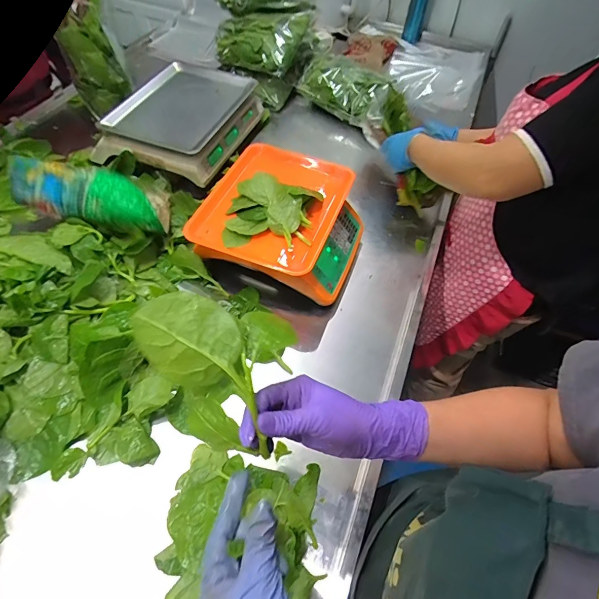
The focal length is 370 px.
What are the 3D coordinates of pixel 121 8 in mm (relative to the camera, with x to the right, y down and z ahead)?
(-612, -999, 1267)

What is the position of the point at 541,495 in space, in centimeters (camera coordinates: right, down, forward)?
(14.2, 11.5, 21.6)

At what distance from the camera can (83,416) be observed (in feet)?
1.771

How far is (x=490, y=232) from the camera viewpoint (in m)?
0.687

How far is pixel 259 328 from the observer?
311mm

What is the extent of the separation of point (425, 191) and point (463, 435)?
588 mm

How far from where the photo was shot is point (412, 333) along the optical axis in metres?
0.661

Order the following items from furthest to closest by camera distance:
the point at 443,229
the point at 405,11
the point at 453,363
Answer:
the point at 405,11 > the point at 453,363 > the point at 443,229

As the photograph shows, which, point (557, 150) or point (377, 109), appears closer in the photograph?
point (557, 150)

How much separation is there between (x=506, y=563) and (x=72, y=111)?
1.224 metres

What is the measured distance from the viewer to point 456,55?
105.8 centimetres

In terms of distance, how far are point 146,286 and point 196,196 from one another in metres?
0.278

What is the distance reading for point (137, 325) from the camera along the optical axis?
0.292 m

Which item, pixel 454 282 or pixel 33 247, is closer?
pixel 33 247

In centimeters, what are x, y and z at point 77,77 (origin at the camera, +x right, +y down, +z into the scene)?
(-47.2, -47.3, 78.4)

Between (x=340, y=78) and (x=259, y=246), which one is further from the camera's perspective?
(x=340, y=78)

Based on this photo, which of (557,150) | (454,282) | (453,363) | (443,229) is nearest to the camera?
(557,150)

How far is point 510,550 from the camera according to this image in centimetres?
20.4

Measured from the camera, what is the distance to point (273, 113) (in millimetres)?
1009

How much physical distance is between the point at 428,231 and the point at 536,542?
2.547ft

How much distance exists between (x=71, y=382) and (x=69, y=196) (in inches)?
12.73

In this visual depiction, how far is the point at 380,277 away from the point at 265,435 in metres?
0.507

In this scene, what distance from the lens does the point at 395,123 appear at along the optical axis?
795 mm
